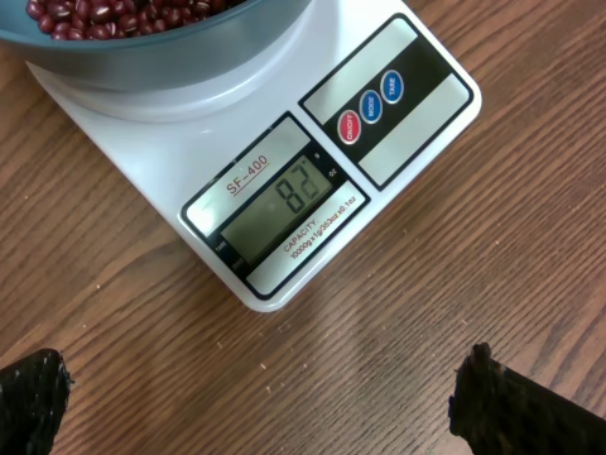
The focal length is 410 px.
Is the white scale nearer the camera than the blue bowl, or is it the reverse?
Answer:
the blue bowl
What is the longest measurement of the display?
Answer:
It measures roughly 2 inches.
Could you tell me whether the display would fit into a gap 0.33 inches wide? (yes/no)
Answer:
No.
